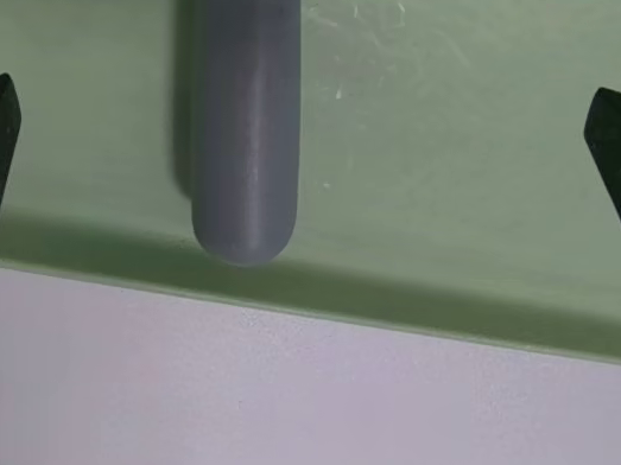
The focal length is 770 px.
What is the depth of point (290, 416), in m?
0.234
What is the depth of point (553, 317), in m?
0.225
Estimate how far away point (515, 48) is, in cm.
18.1
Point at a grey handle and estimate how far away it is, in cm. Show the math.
Pixel: (245, 176)
Edge pixels: (197, 72), (299, 74)
Size in pixels = sqrt((299 - 197)^2 + (74 - 72)^2) = 102 px
Physical size: about 2.1 cm
Depth = focal length * physical size / size in pixels = 770 * 2.1 / 102 = 15.9 cm
